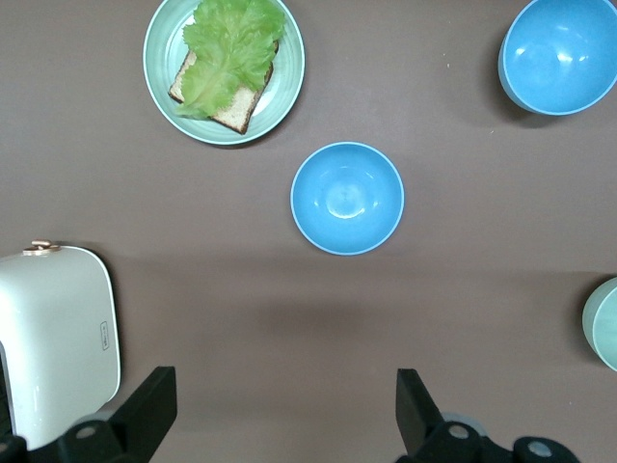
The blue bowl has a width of 13.8 centimeters.
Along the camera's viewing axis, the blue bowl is 48.9 centimeters out.
